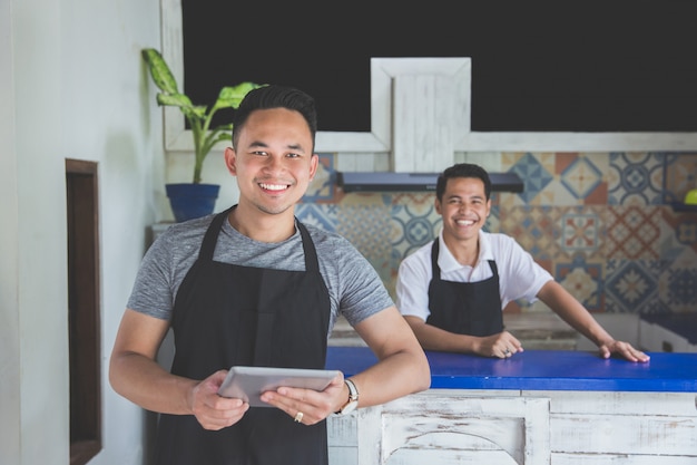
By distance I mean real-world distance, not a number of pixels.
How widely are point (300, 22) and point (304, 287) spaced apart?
3083mm

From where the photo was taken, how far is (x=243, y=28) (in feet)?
14.1

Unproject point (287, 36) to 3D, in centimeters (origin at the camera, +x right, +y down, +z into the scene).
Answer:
(-37, -118, 429)

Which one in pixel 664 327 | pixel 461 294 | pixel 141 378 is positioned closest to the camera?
pixel 141 378

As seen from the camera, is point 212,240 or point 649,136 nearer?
point 212,240

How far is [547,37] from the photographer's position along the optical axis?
4352 mm

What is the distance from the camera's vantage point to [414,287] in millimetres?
3002

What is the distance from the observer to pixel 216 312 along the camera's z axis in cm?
151

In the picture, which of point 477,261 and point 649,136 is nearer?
point 477,261

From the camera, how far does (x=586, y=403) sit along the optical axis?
2.11 meters

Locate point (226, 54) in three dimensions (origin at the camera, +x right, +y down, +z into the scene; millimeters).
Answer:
(-741, -1082, 4309)

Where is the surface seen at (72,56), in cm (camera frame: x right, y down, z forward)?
(-111, -71, 287)

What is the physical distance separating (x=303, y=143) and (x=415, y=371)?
0.56 metres

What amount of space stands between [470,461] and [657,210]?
117 inches

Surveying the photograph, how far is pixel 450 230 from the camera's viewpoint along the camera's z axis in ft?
10.0

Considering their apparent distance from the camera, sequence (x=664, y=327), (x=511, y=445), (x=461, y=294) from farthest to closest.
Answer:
1. (x=664, y=327)
2. (x=461, y=294)
3. (x=511, y=445)

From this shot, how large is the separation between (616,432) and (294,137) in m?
1.33

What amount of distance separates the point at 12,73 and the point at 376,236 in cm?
275

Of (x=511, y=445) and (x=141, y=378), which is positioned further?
(x=511, y=445)

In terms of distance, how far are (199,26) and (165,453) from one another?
3.29 m

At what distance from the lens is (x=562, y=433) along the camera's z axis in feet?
6.95

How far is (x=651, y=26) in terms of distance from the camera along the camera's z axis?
172 inches

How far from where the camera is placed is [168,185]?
3875mm
